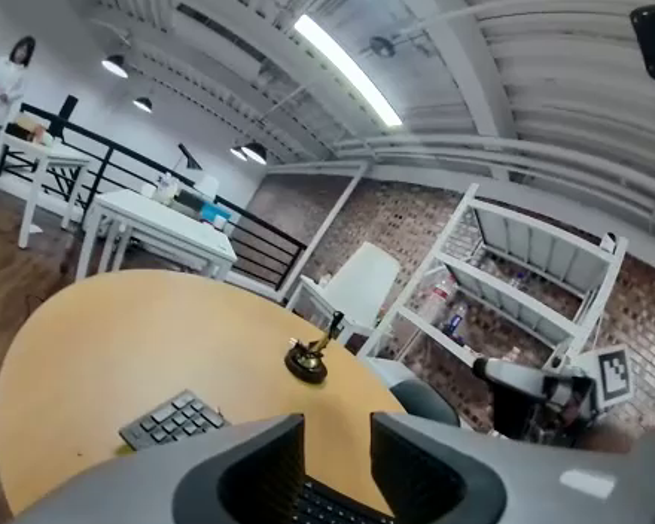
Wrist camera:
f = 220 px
How far is it from the spot at pixel 429,182 over to the spot at pixel 325,277? Use feet. Just the number.
=> 5.6
the spot at pixel 353,174 further from lens than the spot at pixel 148,197
=> Yes
How far away from the viewer does the spot at pixel 429,182 sit? Use feet. Just the number.
=> 8.3
Compared with the spot at pixel 410,136, is the spot at pixel 225,369 farther from the camera?
=> No
What's the z-distance of the spot at pixel 128,294 from the camera? Use feet. Just the number.
=> 1.5
I'd like the distance from the camera to the spot at pixel 325,277. Use feet. Just the number.
=> 6.7
